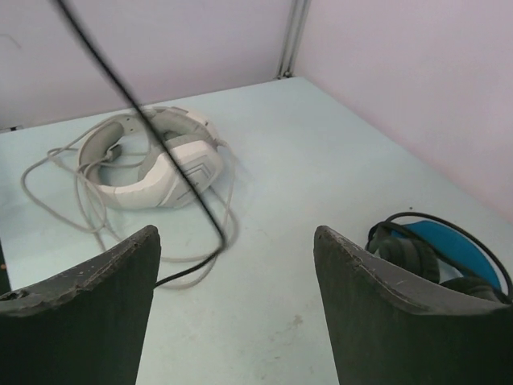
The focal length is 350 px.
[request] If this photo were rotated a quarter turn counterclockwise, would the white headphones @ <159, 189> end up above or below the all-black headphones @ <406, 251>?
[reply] below
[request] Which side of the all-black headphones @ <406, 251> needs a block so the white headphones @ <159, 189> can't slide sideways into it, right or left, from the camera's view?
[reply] left
